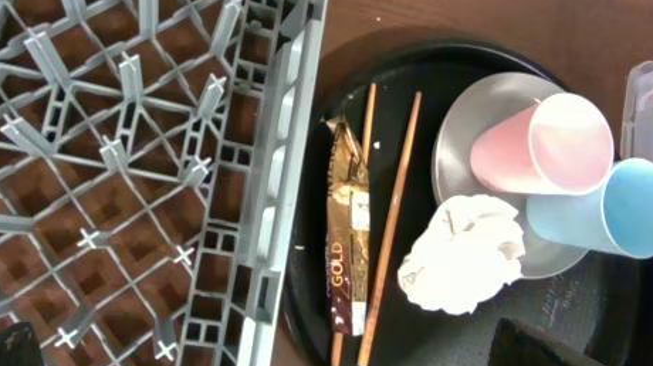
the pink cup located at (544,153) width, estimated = 6.9 cm
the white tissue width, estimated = 7.3 cm
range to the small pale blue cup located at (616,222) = 36.2 cm
